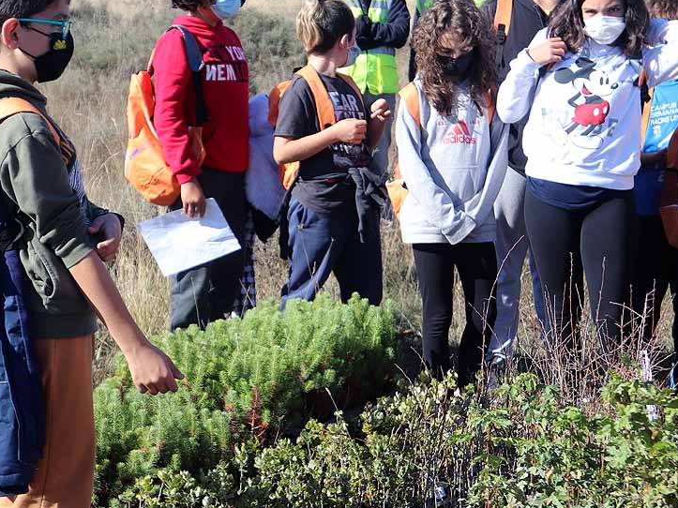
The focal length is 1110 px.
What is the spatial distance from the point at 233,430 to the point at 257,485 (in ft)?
1.12

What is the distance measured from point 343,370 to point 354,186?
986 mm

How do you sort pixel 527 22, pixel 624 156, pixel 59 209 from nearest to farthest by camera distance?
pixel 59 209 < pixel 624 156 < pixel 527 22

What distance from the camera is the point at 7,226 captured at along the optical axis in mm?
2695

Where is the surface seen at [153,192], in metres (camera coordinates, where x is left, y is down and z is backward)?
(0.85, -0.28, -5.11)

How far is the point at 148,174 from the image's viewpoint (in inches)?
201

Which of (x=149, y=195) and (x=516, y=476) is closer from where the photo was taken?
(x=516, y=476)

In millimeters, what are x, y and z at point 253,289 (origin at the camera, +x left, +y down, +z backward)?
(443, 183, -5757)

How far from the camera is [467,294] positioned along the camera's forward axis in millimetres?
5107

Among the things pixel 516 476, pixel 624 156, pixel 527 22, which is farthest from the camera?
pixel 527 22

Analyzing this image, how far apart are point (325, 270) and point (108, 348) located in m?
1.31

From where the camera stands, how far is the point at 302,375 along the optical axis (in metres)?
4.32

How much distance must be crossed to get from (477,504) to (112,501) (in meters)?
1.18

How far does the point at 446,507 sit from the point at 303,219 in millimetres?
1726

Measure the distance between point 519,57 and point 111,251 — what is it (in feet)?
7.99

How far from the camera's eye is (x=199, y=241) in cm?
503

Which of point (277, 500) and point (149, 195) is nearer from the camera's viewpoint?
point (277, 500)

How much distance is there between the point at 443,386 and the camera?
3946mm

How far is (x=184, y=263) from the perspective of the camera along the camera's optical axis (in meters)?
4.97

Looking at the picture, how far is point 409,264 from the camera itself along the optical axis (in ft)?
24.9

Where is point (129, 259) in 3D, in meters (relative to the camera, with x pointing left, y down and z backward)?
(1.33, 0.03, -7.08)

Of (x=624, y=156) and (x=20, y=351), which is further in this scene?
(x=624, y=156)

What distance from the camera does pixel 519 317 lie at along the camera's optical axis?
5513 mm
